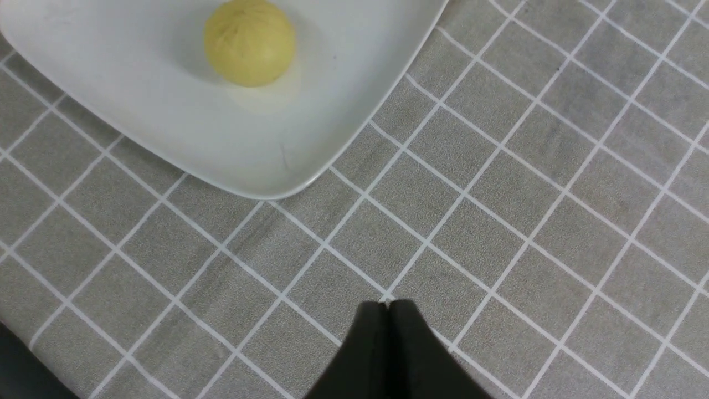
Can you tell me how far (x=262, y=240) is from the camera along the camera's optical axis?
30.9cm

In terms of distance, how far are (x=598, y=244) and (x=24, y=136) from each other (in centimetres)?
37.0

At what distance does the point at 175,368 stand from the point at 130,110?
0.534 feet

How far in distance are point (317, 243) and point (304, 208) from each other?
0.078 ft

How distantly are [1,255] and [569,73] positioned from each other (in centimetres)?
37.9

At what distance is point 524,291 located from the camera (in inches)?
12.07

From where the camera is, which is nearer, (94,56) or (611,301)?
(611,301)

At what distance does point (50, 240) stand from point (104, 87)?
0.333 ft

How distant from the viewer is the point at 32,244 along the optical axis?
1.005 feet

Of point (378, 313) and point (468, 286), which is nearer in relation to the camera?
point (378, 313)

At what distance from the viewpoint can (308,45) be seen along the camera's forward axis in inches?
13.20

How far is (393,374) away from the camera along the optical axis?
93 millimetres

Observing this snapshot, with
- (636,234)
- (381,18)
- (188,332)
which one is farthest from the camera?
(381,18)

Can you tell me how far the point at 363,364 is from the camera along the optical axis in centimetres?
8.6

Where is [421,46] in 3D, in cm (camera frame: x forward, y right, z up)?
(32.1, 3.6, 10.4)

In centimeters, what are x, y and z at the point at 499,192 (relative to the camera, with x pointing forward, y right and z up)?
(32.1, 8.6, 1.1)

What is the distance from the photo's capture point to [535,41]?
1.135 feet

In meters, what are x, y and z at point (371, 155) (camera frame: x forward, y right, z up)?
(0.325, 0.004, 0.035)

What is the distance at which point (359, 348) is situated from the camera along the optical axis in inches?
3.59

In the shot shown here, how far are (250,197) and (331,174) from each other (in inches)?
2.20

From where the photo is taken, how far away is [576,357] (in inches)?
11.74

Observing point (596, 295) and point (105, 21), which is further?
point (105, 21)

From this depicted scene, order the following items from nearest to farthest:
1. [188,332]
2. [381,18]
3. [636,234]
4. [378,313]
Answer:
[378,313], [188,332], [636,234], [381,18]
